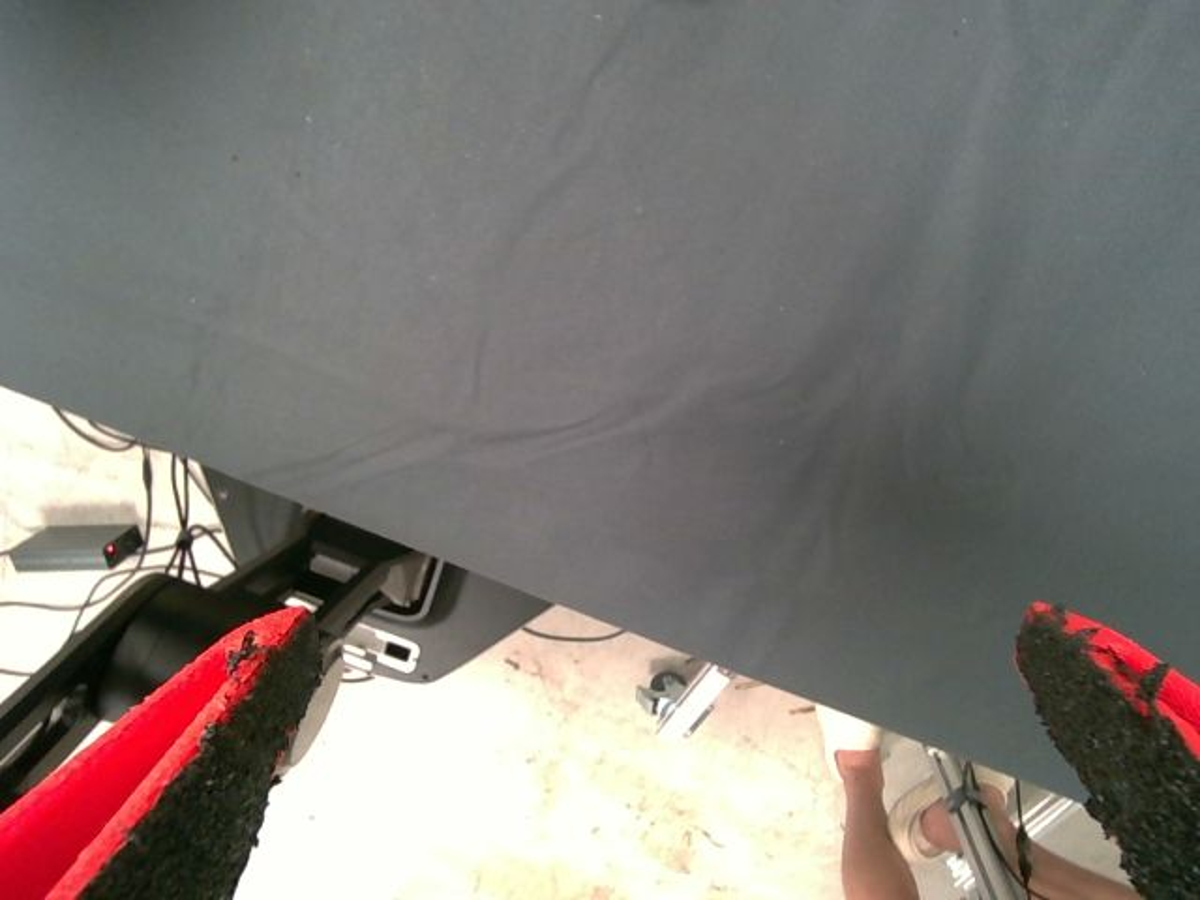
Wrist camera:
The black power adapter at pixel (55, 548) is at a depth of one thousand four hundred millimetres.
